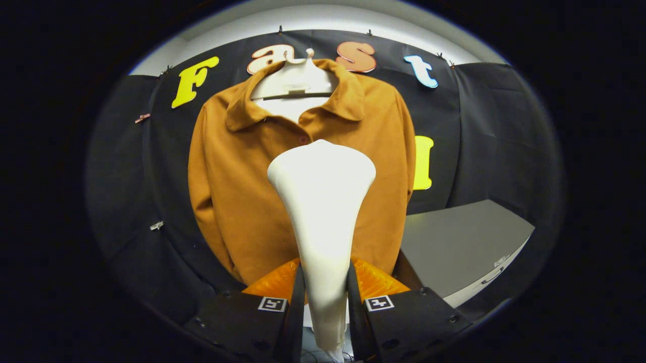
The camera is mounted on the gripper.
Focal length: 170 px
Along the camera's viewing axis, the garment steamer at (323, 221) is 0.113m out.
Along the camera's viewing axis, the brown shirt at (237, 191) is 0.244m out.
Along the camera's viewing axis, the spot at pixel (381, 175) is 0.274m out.
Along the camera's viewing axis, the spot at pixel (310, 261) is 0.109m out.
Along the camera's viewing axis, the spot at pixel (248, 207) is 0.253m out.
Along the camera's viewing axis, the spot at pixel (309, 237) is 0.111m out.
